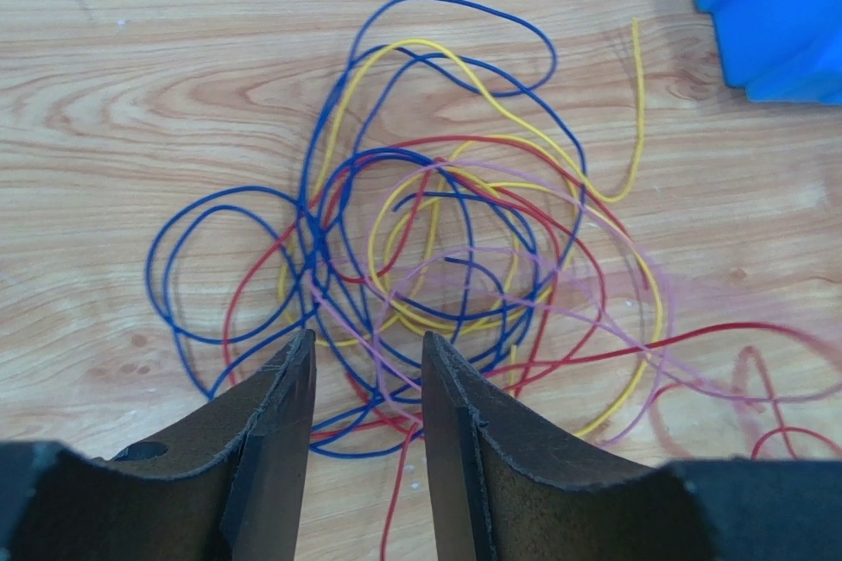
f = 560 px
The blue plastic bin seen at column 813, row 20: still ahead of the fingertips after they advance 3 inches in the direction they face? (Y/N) Y
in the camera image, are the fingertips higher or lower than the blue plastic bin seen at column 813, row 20 lower
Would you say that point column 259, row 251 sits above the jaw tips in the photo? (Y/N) Y
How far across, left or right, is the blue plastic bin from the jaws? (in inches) 7.4 right
